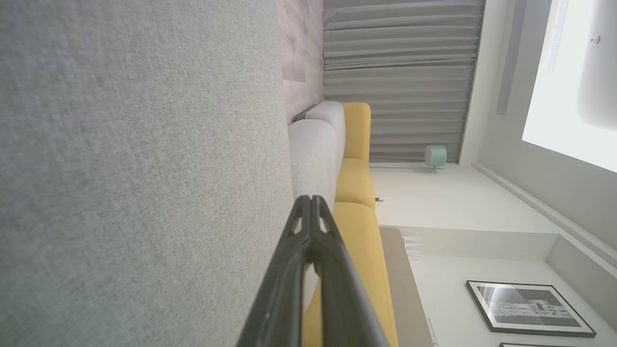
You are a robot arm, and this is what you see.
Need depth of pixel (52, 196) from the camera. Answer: About 0.08 m from the camera.
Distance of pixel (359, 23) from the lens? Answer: 3.08 m.
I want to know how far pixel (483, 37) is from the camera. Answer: Depth: 2.82 m.
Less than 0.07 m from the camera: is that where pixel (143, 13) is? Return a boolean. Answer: False
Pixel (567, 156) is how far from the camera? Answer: Somewhere near 2.02 m.
